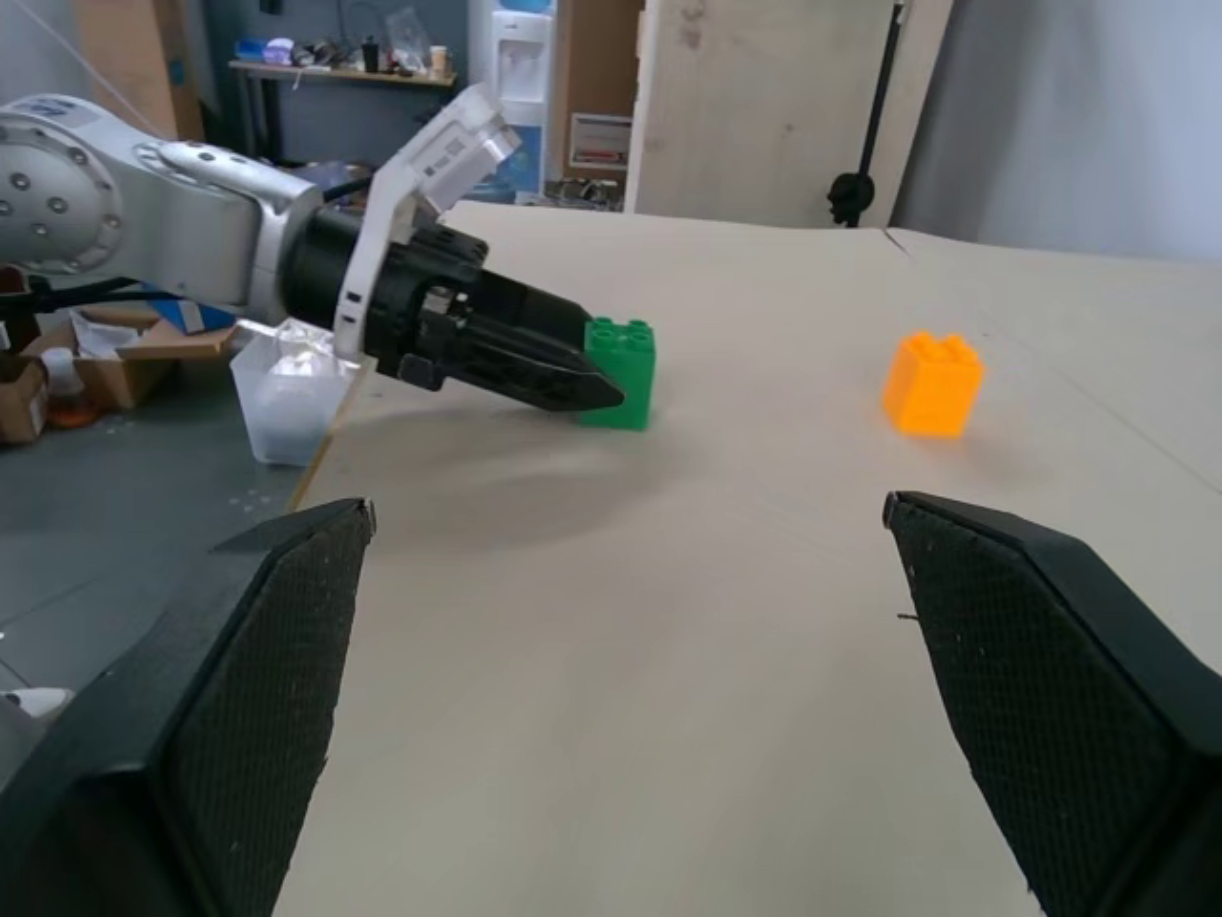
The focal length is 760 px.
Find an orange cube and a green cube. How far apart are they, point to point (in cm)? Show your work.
Orange cube: pixel (936, 381), depth ≈ 34.4 cm
Green cube: pixel (621, 352), depth ≈ 31.9 cm
Gap across the image ≈ 14.6 cm
Depth gap = 34.4 - 31.9 = 2.5 cm
Total distance = sqrt(gap across the image^2 + depth gap^2) = sqrt(14.6^2 + 2.5^2) = 14.8 cm
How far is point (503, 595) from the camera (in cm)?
23.9
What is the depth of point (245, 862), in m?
0.07
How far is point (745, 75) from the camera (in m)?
1.02
